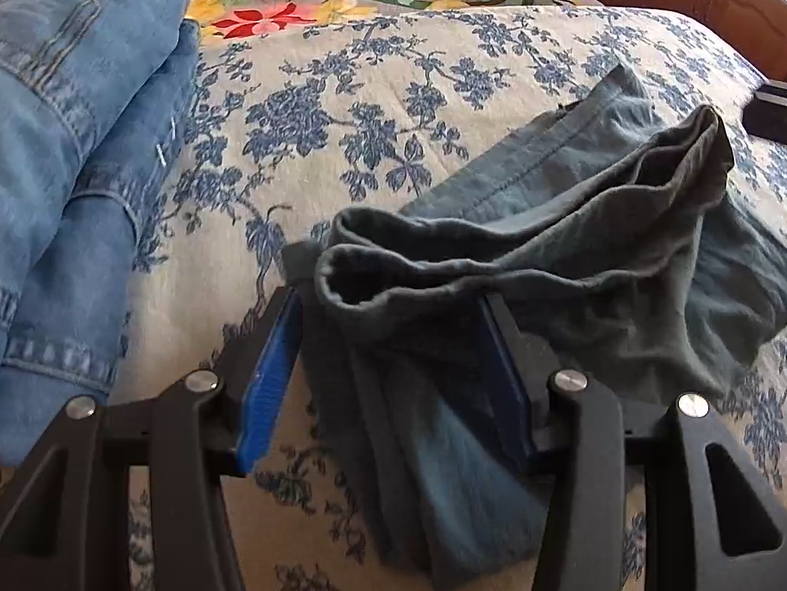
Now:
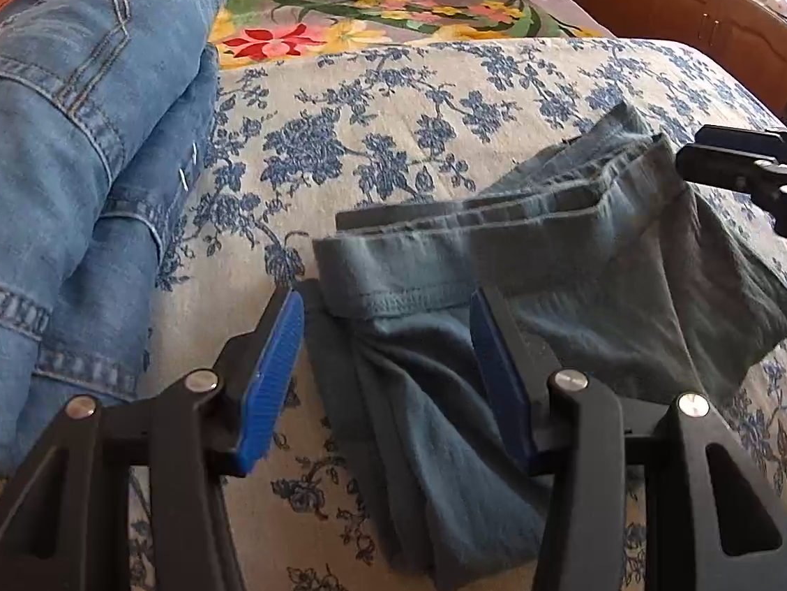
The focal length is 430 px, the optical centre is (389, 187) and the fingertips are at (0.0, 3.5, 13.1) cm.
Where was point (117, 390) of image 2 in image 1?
[89, 377]
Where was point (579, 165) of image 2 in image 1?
[579, 132]
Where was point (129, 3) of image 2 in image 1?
out of view
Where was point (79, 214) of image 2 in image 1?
[46, 191]
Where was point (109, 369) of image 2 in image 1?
[81, 355]
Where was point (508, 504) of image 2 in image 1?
[513, 501]
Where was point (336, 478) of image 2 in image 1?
[323, 469]
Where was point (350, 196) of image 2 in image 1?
[336, 166]
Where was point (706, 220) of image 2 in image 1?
[714, 191]
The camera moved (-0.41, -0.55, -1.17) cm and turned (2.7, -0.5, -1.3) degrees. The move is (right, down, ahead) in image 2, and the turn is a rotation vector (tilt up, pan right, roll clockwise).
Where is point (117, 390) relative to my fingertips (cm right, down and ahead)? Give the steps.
In image 1: (89, 377)
Lens distortion: too large to triangulate
Depth ≈ 11.2 cm
Right of the camera ≈ -9.2 cm
Down from the camera ≈ 6.9 cm
Offset = (right, down, depth) − fingertips = (-9.2, 6.9, 11.2) − (0.0, 3.5, 13.1) = (-9.2, 3.4, -1.9) cm
Between the fingers? no
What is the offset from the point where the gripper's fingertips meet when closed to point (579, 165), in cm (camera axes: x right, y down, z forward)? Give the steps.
In image 1: (579, 132)
Lens distortion: too large to triangulate
Depth ≈ 20.8 cm
Right of the camera ≈ 9.9 cm
Down from the camera ≈ -1.1 cm
Offset = (right, down, depth) − fingertips = (9.9, -1.1, 20.8) − (0.0, 3.5, 13.1) = (9.9, -4.6, 7.7) cm
Between the fingers? no
